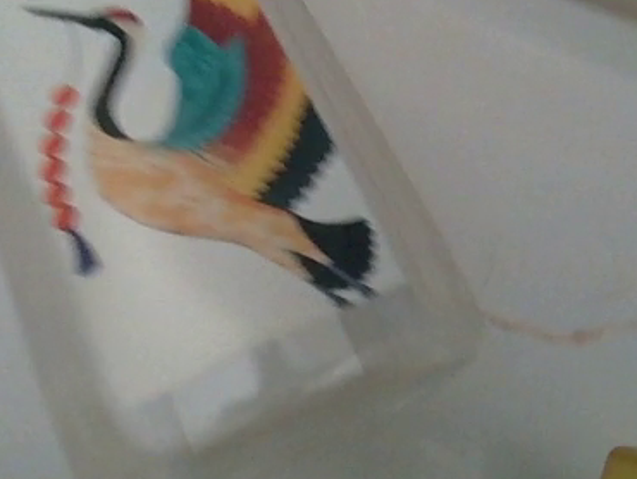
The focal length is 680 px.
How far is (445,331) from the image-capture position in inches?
5.68

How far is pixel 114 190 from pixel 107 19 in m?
0.03

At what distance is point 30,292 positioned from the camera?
0.486ft

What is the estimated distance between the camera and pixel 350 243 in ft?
0.28

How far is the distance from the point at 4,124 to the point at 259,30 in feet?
0.12

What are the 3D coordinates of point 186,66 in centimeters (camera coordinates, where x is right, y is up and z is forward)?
(-1.8, 2.4, 9.1)

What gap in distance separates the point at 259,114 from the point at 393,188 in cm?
7.0

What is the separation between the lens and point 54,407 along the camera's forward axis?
0.459ft

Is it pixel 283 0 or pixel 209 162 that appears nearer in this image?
pixel 209 162

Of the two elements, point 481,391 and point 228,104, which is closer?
point 228,104

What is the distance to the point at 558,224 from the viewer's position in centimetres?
15.1

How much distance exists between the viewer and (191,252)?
0.265 feet

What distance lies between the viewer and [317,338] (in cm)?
7.8

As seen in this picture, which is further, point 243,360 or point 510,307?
point 510,307

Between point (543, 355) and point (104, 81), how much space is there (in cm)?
10.2

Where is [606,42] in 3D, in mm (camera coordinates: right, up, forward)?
(70, 49, 172)

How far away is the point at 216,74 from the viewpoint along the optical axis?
0.09 m

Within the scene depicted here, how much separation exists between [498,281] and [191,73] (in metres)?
0.09

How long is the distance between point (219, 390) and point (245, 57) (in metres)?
0.05

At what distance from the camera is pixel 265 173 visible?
0.283 feet

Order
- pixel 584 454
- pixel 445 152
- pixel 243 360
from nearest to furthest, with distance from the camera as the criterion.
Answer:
pixel 243 360 → pixel 584 454 → pixel 445 152

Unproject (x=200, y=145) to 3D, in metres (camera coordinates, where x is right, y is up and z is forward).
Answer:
(-0.015, 0.012, 0.087)

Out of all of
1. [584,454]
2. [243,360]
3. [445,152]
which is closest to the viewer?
[243,360]
